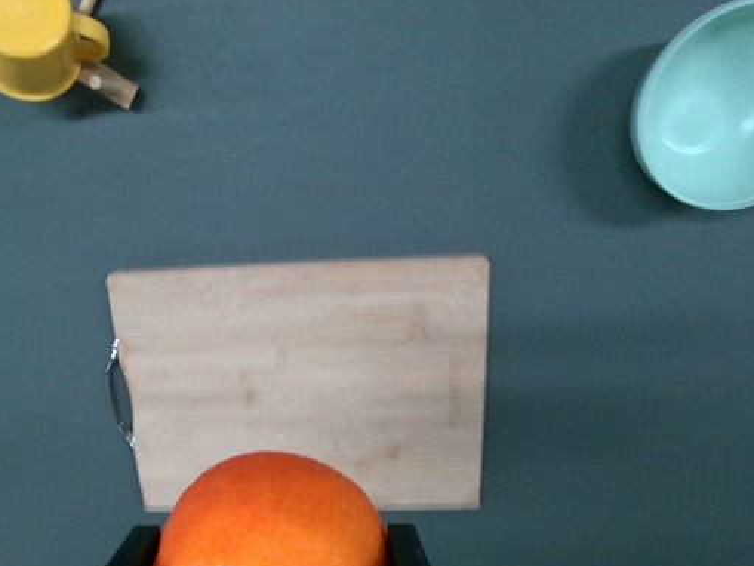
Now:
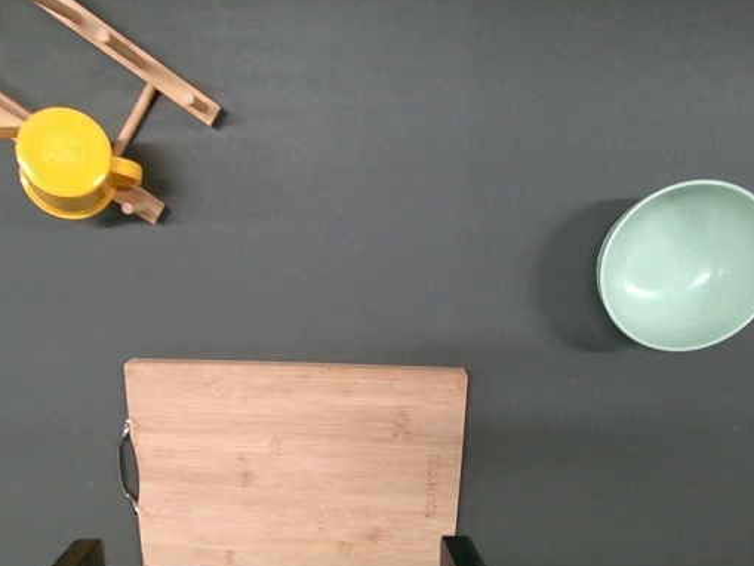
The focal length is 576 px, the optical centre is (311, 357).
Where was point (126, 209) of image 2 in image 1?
[94, 83]
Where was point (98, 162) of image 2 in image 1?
[54, 15]
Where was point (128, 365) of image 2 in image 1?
[110, 278]
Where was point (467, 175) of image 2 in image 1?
[480, 28]
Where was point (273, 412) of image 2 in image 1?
[276, 320]
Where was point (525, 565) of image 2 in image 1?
[560, 474]
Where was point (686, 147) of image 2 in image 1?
out of view
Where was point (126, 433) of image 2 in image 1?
[114, 357]
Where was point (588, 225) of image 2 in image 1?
[620, 78]
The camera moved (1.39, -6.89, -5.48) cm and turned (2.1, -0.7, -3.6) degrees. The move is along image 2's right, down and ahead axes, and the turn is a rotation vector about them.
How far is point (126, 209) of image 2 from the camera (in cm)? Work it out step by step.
Match in image 1: (94, 83)
Lens distortion: small
Without the rotation = (94, 83) rotated by (-2.1, 0.7, 3.6) degrees = (122, 97)
Shift in y = 97 − 209 = -112 px
Pixels from centre = 97 − 357 = -260 px
Depth = (focal length × move down − pixels from centre × move ahead) ÷ shift = (576 × (-6.89) − (-260) × (-5.48)) ÷ (-112) = (-3968.64 − 1424.8) ÷ (-112) = -5393.44 ÷ (-112) = 48.2 cm
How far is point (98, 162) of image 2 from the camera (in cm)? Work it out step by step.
Match in image 1: (54, 15)
Lens distortion: small
Without the rotation = (54, 15) rotated by (-2.1, 0.7, 3.6) degrees = (88, 30)
Shift in y = 30 − 162 = -132 px
Pixels from centre = 30 − 357 = -327 px
Depth = (focal length × move down − pixels from centre × move ahead) ÷ shift = (576 × (-6.89) − (-327) × (-5.48)) ÷ (-132) = (-3968.64 − 1791.96) ÷ (-132) = -5760.6 ÷ (-132) = 43.6 cm
